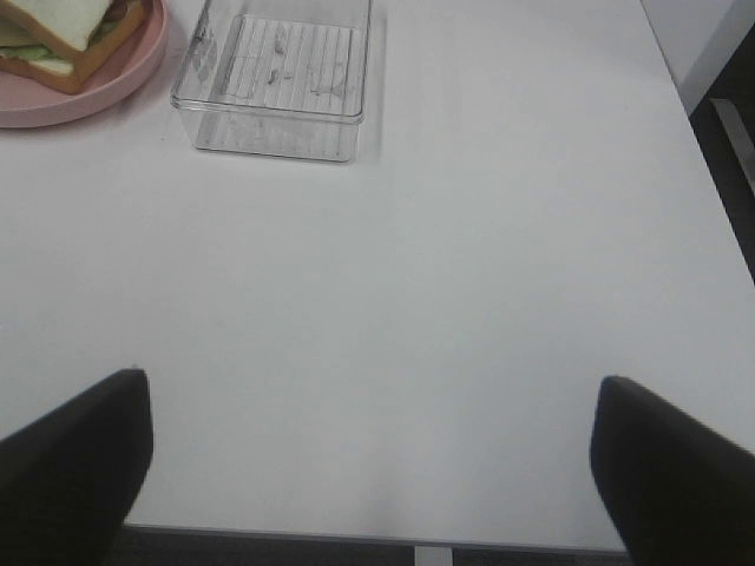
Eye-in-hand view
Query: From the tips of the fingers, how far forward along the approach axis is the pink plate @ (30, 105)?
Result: 36.0 centimeters
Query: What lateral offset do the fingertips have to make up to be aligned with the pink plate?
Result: Left: 25.1 centimeters
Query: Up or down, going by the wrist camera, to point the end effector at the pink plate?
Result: Up
